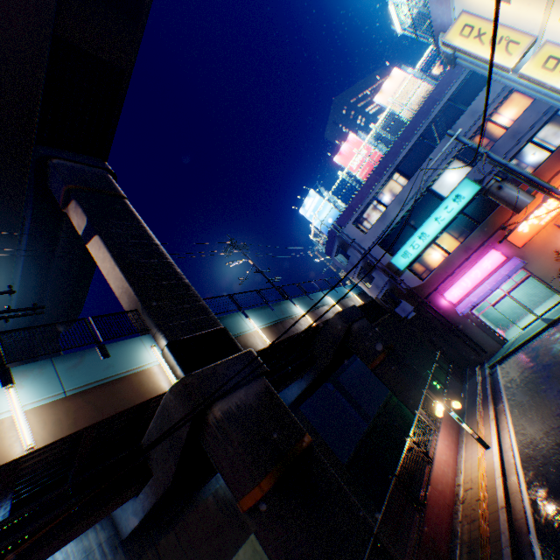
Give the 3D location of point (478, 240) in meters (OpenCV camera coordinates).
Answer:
(14.02, -2.82, 19.81)

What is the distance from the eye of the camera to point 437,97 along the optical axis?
20562 millimetres

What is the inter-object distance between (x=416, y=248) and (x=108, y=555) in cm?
2534

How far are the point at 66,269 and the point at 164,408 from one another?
1552 centimetres

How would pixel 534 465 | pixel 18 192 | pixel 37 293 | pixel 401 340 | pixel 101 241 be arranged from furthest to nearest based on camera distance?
pixel 401 340 > pixel 37 293 > pixel 18 192 > pixel 101 241 > pixel 534 465

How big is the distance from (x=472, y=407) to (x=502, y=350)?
6.14 metres

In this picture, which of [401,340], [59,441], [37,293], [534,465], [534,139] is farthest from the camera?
[401,340]

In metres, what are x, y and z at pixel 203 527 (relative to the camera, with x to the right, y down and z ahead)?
(-4.07, 13.13, 14.88)

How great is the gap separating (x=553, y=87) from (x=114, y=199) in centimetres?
1949

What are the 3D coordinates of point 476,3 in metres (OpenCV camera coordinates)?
(6.06, -8.55, 8.64)

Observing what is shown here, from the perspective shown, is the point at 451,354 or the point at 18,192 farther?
the point at 451,354

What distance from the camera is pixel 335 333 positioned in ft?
68.8

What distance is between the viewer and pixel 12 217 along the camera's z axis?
16.4 meters

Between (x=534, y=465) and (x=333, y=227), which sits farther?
(x=333, y=227)

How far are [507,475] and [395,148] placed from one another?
2157 cm

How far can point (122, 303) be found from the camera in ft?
41.2

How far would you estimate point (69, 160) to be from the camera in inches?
659

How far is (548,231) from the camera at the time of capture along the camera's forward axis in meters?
18.0

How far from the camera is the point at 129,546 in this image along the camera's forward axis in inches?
507

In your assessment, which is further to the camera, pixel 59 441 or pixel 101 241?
pixel 101 241

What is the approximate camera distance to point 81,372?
8922 mm

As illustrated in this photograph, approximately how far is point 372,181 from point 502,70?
581 inches

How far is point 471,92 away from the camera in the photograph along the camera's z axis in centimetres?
1994
